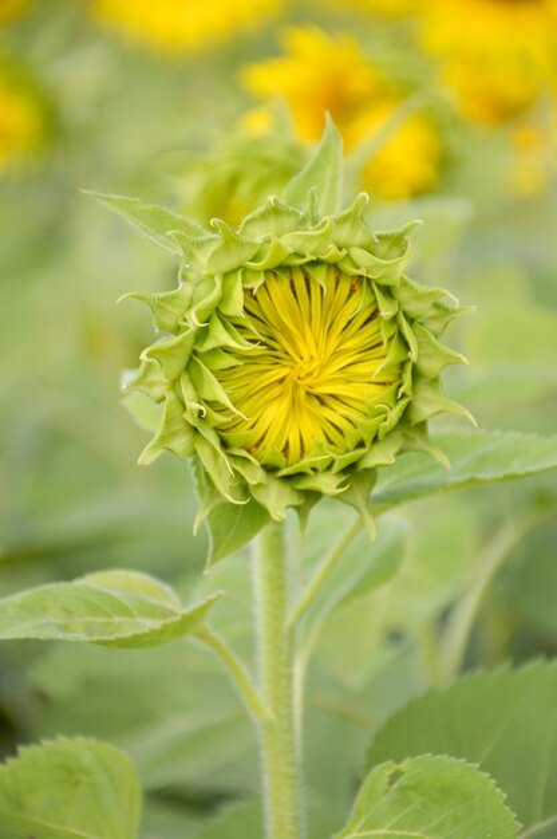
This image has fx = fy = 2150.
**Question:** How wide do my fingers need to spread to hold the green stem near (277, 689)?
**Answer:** approximately 0.7 cm

